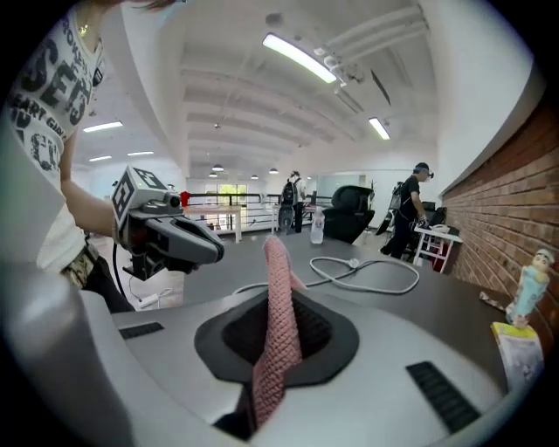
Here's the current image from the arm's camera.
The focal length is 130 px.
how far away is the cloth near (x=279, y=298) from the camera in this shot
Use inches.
It's 3.2 inches away.
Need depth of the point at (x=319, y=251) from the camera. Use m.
Looks like 0.621 meters.
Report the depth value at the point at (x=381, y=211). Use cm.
Estimated at 421.3 centimeters.
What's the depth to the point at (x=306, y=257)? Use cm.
The point at (x=306, y=257) sits about 55.9 centimeters away.
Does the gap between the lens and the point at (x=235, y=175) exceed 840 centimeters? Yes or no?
No.
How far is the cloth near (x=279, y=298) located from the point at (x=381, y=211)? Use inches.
roughly 220.4 inches
